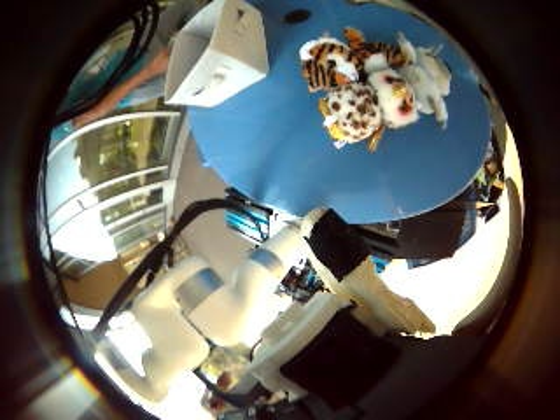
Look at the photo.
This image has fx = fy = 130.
Q1. Is the spotted leopard toy nearer to the camera than the spot at pixel (186,161), or the other way round?
A1. the spotted leopard toy

Q2. quick q: the spot at pixel (275,123) under 200 millimeters from the cam? True or false?
A2. false

Q3. At which pixel can you see a round blue table, and how far away, in mm?
A3. (289,167), 290 millimeters

Q4. Depth of the spot at pixel (259,107) from the viewer?
A4. approximately 270 millimeters

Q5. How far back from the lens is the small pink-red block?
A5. not in frame

